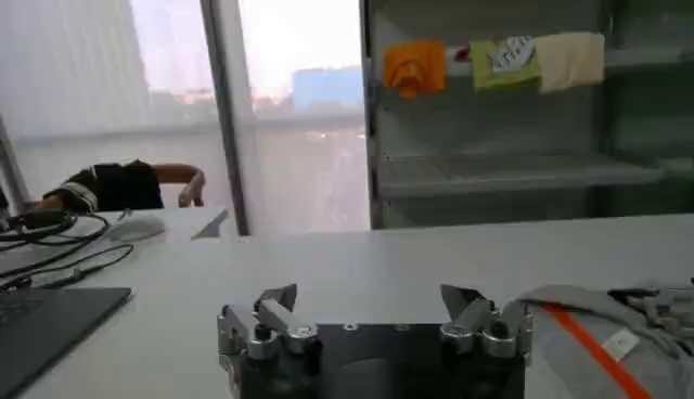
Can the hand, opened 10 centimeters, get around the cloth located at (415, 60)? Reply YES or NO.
NO
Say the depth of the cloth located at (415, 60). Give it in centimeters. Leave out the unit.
104.1
